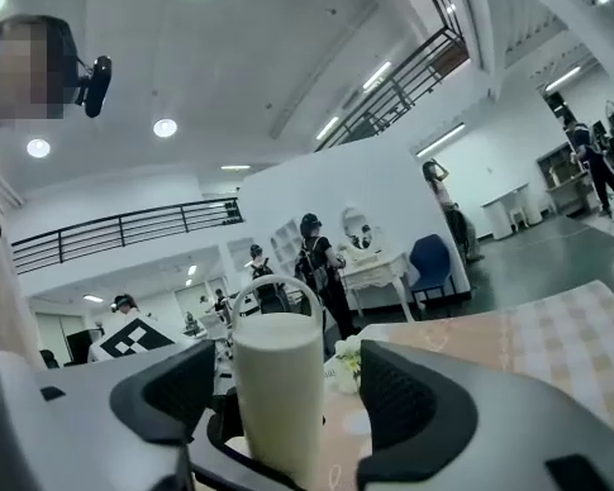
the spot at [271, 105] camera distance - 509 centimetres.
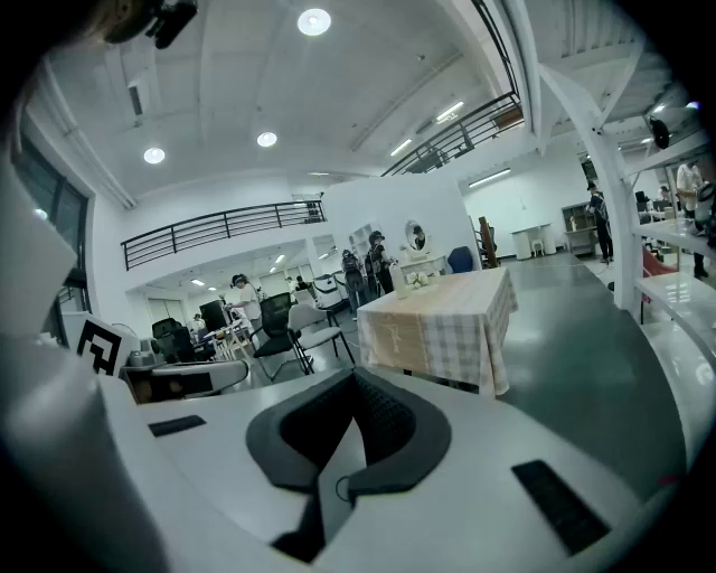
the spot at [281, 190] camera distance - 485 centimetres.
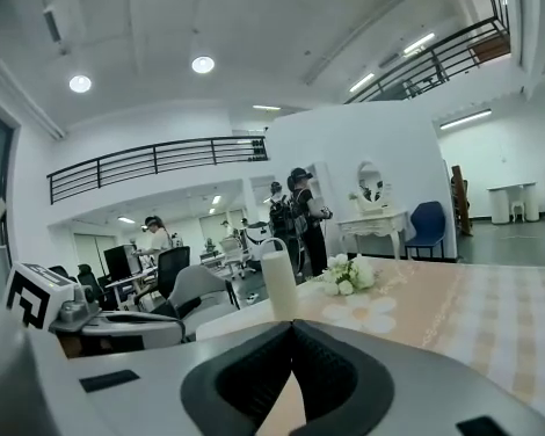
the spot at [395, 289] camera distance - 37 centimetres.
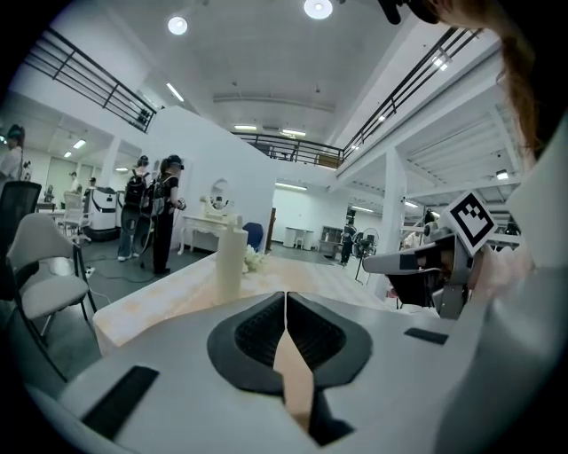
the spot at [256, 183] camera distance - 251 centimetres.
